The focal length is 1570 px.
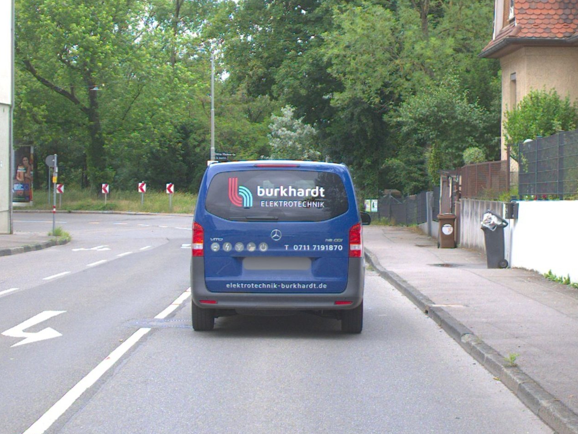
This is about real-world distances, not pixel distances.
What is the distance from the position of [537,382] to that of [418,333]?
17.6 feet

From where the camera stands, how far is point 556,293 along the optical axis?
22.6 meters

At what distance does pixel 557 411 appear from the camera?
11.0m

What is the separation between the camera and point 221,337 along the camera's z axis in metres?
16.5

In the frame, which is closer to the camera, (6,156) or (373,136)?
(6,156)

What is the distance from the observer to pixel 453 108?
4619 centimetres

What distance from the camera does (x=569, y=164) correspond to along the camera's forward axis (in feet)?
88.8

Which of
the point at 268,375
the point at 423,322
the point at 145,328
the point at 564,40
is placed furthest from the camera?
the point at 564,40

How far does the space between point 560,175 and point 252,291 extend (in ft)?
43.3

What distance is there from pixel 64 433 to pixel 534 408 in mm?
3599

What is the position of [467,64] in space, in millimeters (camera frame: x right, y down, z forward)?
(5626, -4765, 49585)

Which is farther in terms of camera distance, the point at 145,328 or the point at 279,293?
the point at 145,328

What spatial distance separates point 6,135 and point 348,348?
4096cm

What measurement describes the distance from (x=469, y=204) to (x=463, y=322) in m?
26.5

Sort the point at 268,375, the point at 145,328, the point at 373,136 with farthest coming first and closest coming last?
the point at 373,136 > the point at 145,328 > the point at 268,375

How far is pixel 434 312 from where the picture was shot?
2038cm

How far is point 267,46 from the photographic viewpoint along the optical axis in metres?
65.5

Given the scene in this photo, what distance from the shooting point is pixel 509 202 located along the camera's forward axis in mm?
33993

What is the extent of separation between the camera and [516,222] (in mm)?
31329

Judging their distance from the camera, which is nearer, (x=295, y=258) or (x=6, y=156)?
(x=295, y=258)

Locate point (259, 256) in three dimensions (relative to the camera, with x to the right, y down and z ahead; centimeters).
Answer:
(-30, 40, 1594)

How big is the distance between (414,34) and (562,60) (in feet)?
42.8

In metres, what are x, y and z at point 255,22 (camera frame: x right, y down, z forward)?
(-1.38, -7.93, 64.58)
